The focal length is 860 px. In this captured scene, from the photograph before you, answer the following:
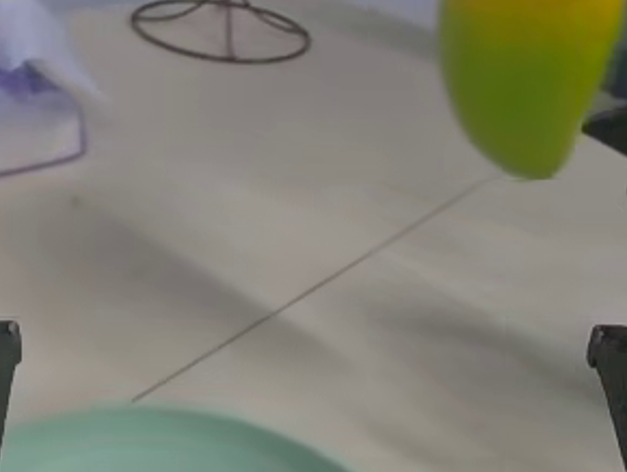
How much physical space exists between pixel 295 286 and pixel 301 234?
1.95 inches

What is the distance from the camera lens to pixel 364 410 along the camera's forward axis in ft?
1.190

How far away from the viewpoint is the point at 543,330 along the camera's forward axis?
44.2cm

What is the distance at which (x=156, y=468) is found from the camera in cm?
29.4

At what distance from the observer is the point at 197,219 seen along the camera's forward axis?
46.5cm

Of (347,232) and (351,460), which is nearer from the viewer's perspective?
(351,460)

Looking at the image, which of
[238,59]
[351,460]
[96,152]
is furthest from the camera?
[238,59]

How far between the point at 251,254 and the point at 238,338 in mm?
72

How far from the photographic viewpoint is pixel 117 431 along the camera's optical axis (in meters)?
0.300

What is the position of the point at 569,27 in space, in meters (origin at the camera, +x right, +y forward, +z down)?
(0.078, 0.273, -0.064)

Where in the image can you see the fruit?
(530,14)

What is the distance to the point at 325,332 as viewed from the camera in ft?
1.320

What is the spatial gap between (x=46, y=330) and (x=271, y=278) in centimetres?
11.8

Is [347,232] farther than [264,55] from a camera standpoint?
No

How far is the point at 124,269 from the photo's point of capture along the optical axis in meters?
0.412

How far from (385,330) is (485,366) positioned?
4.9 centimetres

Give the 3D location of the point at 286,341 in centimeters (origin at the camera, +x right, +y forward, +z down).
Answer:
(-1.3, 39.0, 4.8)

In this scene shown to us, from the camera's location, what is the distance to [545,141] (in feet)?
0.989
